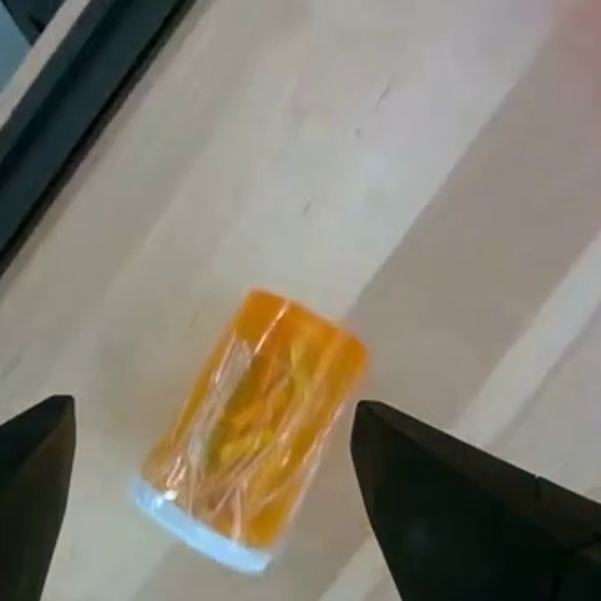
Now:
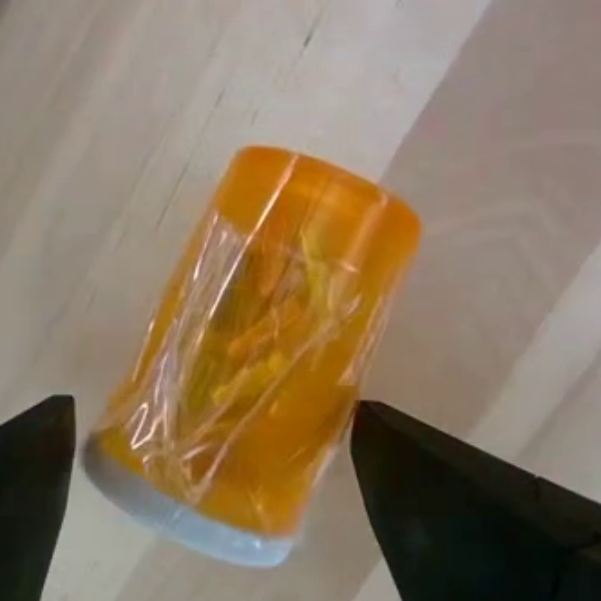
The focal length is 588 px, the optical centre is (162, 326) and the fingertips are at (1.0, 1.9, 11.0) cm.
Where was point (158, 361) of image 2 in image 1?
[190, 428]
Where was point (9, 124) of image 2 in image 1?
[88, 247]
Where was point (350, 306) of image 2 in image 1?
[318, 404]
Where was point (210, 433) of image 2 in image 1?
[222, 478]
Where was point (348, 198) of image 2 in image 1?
[322, 332]
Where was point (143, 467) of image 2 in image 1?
[174, 496]
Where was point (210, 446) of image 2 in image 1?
[221, 486]
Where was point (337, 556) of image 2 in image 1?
[301, 573]
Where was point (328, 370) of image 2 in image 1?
[301, 444]
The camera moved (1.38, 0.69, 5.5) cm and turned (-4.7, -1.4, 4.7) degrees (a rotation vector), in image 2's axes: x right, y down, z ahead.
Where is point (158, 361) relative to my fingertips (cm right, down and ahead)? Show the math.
Match in image 1: (190, 428)
Lens distortion: small
Without the rotation = (190, 428) rotated by (4.7, 1.4, -4.7) degrees = (210, 376)
Disparity in x = 210 − 158 = 52 px
Pixels from centre = 210 − 162 = 48 px
Depth = (focal length × move right − pixels from centre × move ahead) / disparity = (588 × 1.38 − 48 × 5.5) / 52 = (811.44 − 264) / 52 = 547.44 / 52 = 10.5 cm
Right of the camera = (x − centre x) × depth / focal length = (158 − 162) × 10.5 / 588 = -0.1 cm
Down from the camera = (y − centre y) × depth / focal length = (361 − 326) × 10.5 / 588 = 0.6 cm
From the fingertips = (right, down, depth) − fingertips = (-0.1, 0.6, 10.5) − (1.0, 1.9, 11.0) = (-1.1, -1.3, -0.5) cm
Is that point where the fingertips would close? maybe
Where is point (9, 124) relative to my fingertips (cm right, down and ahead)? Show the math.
Match in image 1: (88, 247)
Lens distortion: small
Without the rotation = (88, 247) rotated by (4.7, 1.4, -4.7) degrees = (93, 203)
Disparity in x = 93 − 9 = 84 px
Pixels from centre = 93 − 162 = -69 px
Depth = (focal length × move right − pixels from centre × move ahead) / disparity = (588 × 1.38 − (-69) × 5.5) / 84 = (811.44 − (-379.5)) / 84 = 1190.94 / 84 = 14.2 cm
Right of the camera = (x − centre x) × depth / focal length = (9 − 162) × 14.2 / 588 = -3.7 cm
Down from the camera = (y − centre y) × depth / focal length = (124 − 326) × 14.2 / 588 = -4.9 cm
From the fingertips = (right, down, depth) − fingertips = (-3.7, -4.9, 14.2) − (1.0, 1.9, 11.0) = (-4.7, -6.8, 3.2) cm
Is that point where the fingertips would close? no
